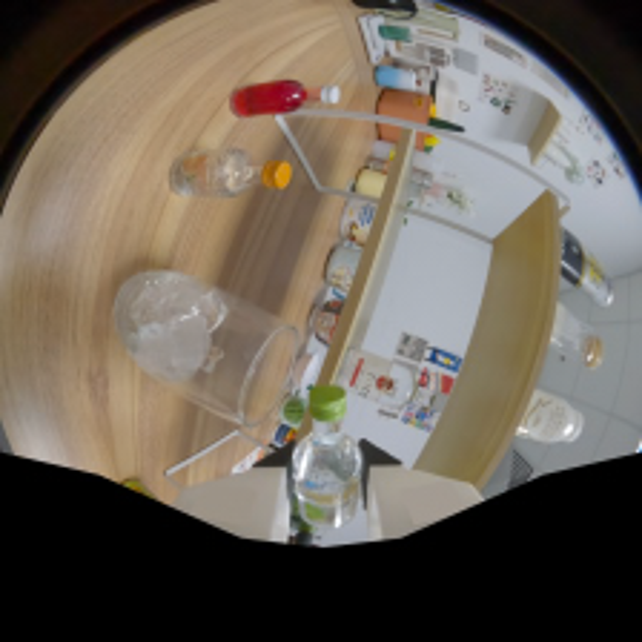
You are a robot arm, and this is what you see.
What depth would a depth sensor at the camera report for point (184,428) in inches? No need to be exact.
11
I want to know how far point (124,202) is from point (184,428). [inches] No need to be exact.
11
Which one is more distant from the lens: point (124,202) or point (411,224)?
point (411,224)
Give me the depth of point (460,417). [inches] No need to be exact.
10
